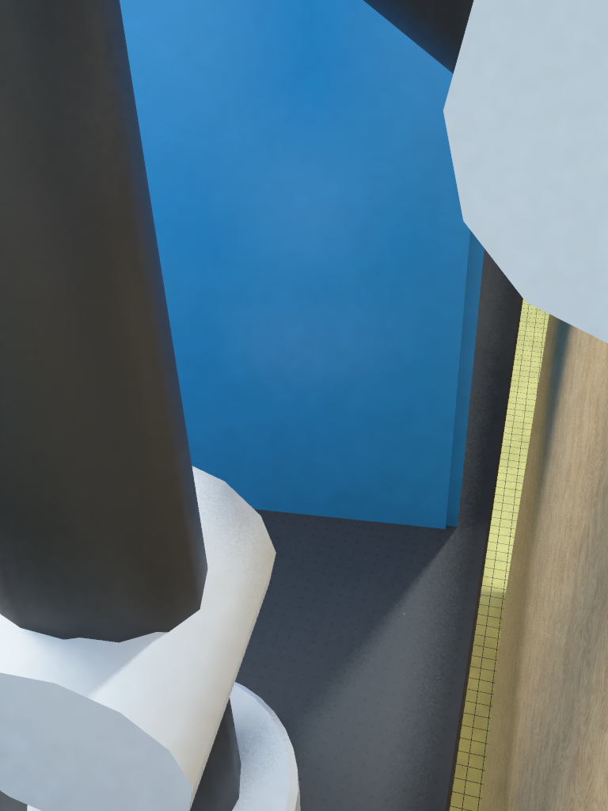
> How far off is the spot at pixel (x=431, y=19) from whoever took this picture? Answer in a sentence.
In camera coordinates, the spot at pixel (x=431, y=19) has a depth of 0.176 metres.
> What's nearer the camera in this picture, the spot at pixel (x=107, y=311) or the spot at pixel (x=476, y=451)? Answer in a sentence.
Of the spot at pixel (x=107, y=311) and the spot at pixel (x=476, y=451), nearest the camera position is the spot at pixel (x=107, y=311).
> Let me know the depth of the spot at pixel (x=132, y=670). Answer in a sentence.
The distance from the camera to the spot at pixel (x=132, y=670) is 0.298 metres.
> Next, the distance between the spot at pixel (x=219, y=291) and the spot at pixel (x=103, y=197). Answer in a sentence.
Between the spot at pixel (x=219, y=291) and the spot at pixel (x=103, y=197), the distance is 0.308 metres.
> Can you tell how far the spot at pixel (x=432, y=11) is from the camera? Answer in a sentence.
The image puts the spot at pixel (x=432, y=11) at a depth of 0.174 metres.
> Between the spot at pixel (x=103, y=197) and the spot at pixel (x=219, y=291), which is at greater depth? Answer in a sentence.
Of the spot at pixel (x=103, y=197) and the spot at pixel (x=219, y=291), the more remote from the camera is the spot at pixel (x=219, y=291).
